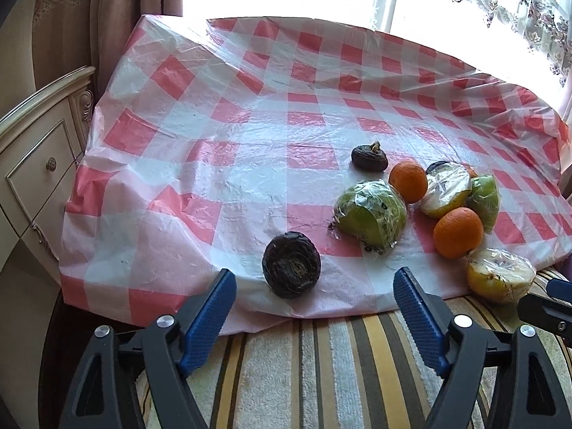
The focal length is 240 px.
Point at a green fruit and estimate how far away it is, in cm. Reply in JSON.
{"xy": [484, 199], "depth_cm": 18.5}
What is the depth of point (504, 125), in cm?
48.2
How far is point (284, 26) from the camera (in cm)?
47.5
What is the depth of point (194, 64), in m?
0.29
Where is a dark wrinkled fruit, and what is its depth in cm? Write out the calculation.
Pixel: (291, 261)
Opposite edges: (275, 237), (306, 291)
Apparent span = √((306 − 275)² + (291 − 237)²) = 62 px
Physical span ≈ 3.7 cm
Distance = focal length × physical span ÷ apparent span = 240 × 3.7 ÷ 62 = 14.3 cm
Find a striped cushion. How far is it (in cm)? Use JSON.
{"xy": [339, 388], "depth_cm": 9.9}
